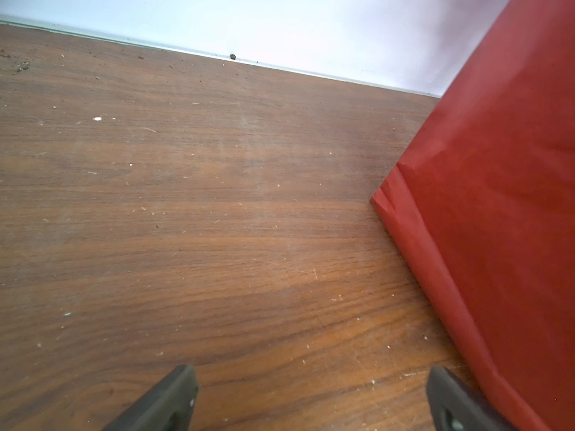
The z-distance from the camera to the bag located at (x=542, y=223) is 12.1 centimeters.
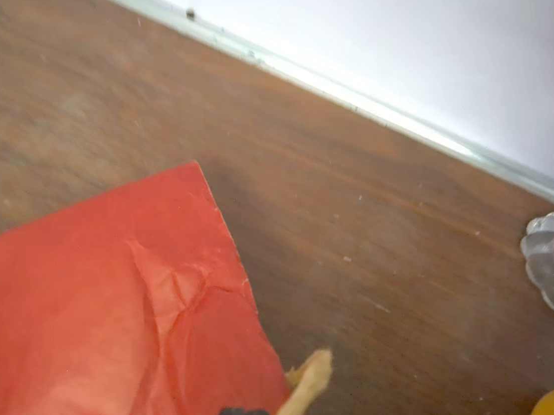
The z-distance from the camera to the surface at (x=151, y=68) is 30.7 centimeters.
